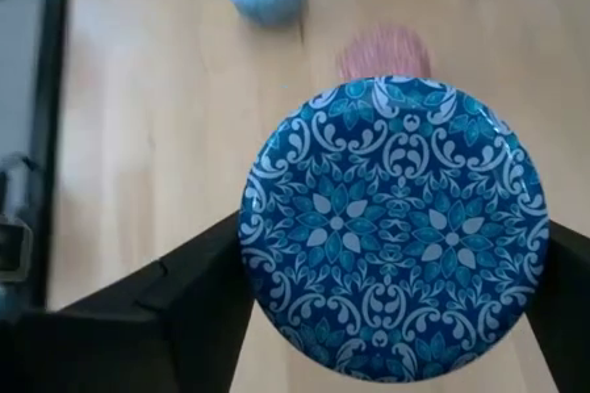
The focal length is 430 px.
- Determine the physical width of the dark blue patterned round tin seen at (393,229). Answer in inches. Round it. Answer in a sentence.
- To grasp the dark blue patterned round tin seen at (393,229), the gripper must open about 2 inches.
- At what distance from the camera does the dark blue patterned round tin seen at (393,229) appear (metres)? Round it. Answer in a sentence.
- The dark blue patterned round tin seen at (393,229) is at a depth of 0.08 metres.
